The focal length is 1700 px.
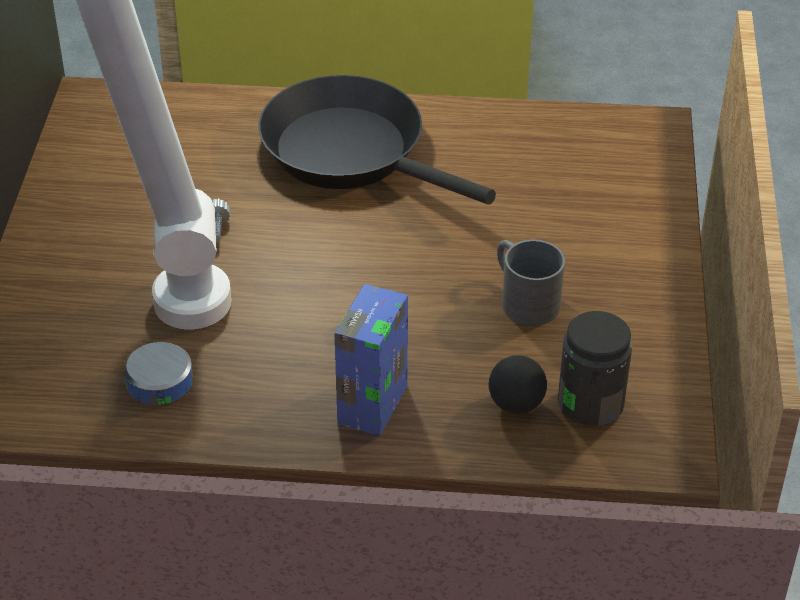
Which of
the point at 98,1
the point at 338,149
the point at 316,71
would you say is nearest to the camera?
the point at 98,1

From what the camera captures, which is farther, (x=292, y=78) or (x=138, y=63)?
(x=292, y=78)

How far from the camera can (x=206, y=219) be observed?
216.0 centimetres

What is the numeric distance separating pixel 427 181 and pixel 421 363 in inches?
12.70

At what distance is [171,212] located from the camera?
211.8 cm

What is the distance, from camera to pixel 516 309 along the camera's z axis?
2232 millimetres

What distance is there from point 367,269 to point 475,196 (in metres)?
0.18

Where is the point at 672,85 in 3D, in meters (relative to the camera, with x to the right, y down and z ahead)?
(0.626, -0.493, 3.899)

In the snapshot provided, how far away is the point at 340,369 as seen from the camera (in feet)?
6.71

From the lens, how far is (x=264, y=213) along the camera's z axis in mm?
2406

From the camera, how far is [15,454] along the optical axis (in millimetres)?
2080

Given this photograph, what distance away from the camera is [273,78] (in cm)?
373.0

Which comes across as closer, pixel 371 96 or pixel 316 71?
pixel 371 96

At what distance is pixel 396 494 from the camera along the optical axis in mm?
1579

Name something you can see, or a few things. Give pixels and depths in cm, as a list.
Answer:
- mug (531, 280): 218.8 cm
- ball (517, 384): 207.8 cm

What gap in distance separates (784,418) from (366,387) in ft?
1.62

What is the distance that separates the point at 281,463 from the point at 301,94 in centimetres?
70.8

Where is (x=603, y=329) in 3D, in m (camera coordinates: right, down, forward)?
(0.246, 0.036, 2.054)
